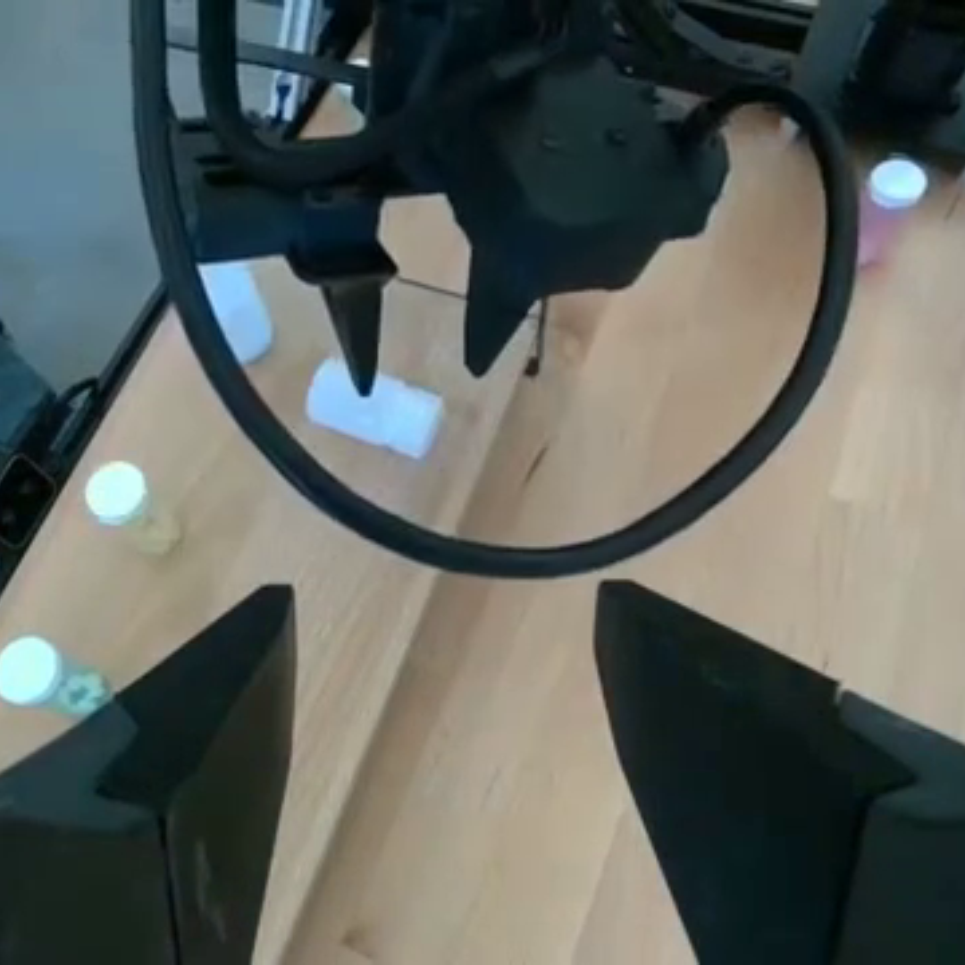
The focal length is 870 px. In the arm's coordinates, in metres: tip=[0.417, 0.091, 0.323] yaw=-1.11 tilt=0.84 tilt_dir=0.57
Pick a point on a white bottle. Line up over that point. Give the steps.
White bottle: pixel (392, 416)
Going straight down, the gripper lands at: (484, 848)
Offset right in the image: about -0.033 m
Offset up in the image: about 0.185 m
Image right, in the arm's axes = (cos(yaw), sin(yaw)) = (cos(-1.11), sin(-1.11)) = (0.445, -0.896)
Image up, in the arm's axes = (-sin(yaw), cos(yaw)) = (0.896, 0.445)
Move = offset right * image right + offset up * image up = -0.033 * (0.445, -0.896) + 0.185 * (0.896, 0.445) = (0.151, 0.112) m
New position = tip + move = (0.417, 0.091) + (0.151, 0.112) = (0.568, 0.203) m
Distance to move = sqrt(0.151^2 + 0.112^2) = 0.188 m
Lined up to begin with (within 0.02 m)? 0.188 >= 0.02, so no
